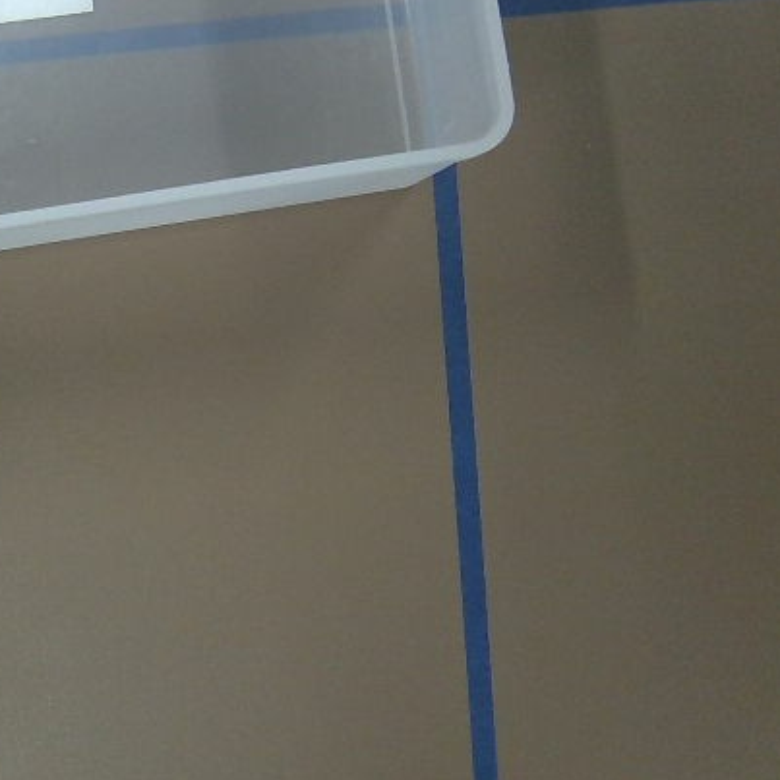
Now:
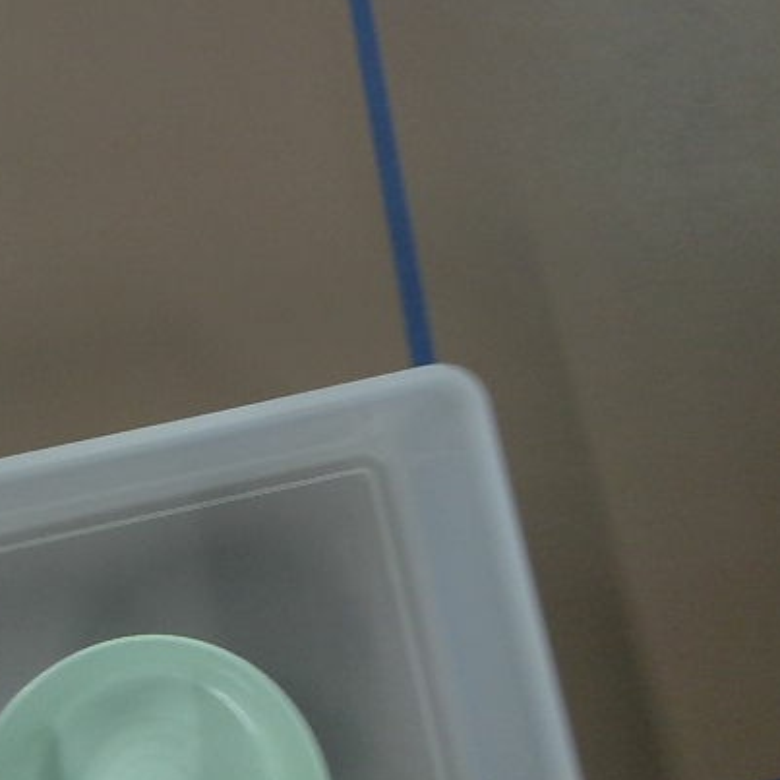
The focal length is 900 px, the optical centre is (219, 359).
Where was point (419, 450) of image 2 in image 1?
out of view
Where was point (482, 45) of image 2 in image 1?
out of view
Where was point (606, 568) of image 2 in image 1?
out of view
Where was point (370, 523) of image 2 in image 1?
out of view
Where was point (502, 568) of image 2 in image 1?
out of view
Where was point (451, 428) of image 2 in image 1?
out of view
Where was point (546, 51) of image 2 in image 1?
out of view
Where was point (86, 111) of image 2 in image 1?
out of view
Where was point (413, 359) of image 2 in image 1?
out of view
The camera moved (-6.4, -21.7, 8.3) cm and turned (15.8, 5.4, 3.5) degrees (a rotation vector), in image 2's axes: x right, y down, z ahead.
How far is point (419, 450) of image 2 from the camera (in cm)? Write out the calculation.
Same point in image 1: out of view, so can't triangulate
Depth ≈ 32.6 cm
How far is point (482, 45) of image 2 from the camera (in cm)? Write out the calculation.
Same point in image 1: out of view, so can't triangulate
Depth ≈ 40.9 cm
